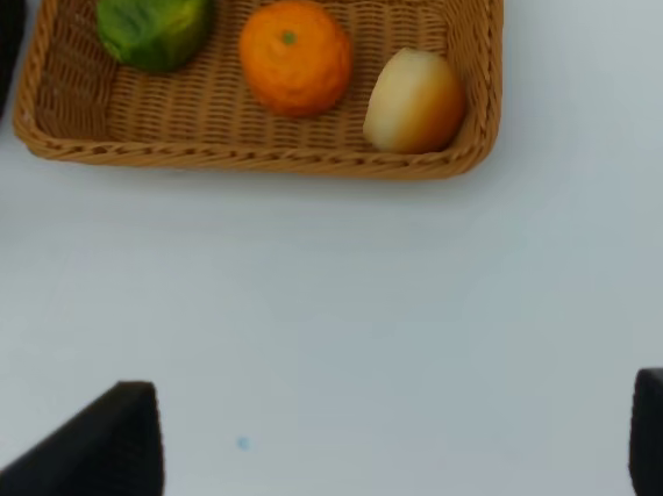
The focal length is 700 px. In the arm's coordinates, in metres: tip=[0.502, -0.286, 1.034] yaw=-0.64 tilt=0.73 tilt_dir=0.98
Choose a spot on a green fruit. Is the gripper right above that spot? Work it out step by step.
Green fruit: pixel (156, 14)
Spot straight below the gripper: (400, 459)
Error right in the picture ≈ -0.150 m
Error up in the picture ≈ 0.271 m
Picture right, in the arm's axes = (cos(yaw), sin(yaw)) = (cos(-0.64), sin(-0.64)) = (0.802, -0.597)
Picture up, in the arm's axes = (-sin(yaw), cos(yaw)) = (0.597, 0.802)
Move = error right × picture right + error up × picture up = -0.150 × (0.802, -0.597) + 0.271 × (0.597, 0.802) = (0.041, 0.307) m
Target = tip + move = (0.502, -0.286) + (0.041, 0.307) = (0.543, 0.021) m
Length of the move = √(0.041² + 0.307²) = 0.310 m
Lined up (within 0.02 m)? 0.310 ≥ 0.02, so no
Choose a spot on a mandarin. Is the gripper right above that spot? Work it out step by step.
Mandarin: pixel (296, 57)
Spot straight below the gripper: (400, 459)
Error right in the picture ≈ -0.060 m
Error up in the picture ≈ 0.238 m
Picture right, in the arm's axes = (cos(yaw), sin(yaw)) = (cos(-0.64), sin(-0.64)) = (0.802, -0.597)
Picture up, in the arm's axes = (-sin(yaw), cos(yaw)) = (0.597, 0.802)
Move = error right × picture right + error up × picture up = -0.060 × (0.802, -0.597) + 0.238 × (0.597, 0.802) = (0.094, 0.227) m
Target = tip + move = (0.502, -0.286) + (0.094, 0.227) = (0.596, -0.059) m
Length of the move = √(0.094² + 0.227²) = 0.246 m
Lined up (within 0.02 m)? 0.246 ≥ 0.02, so no
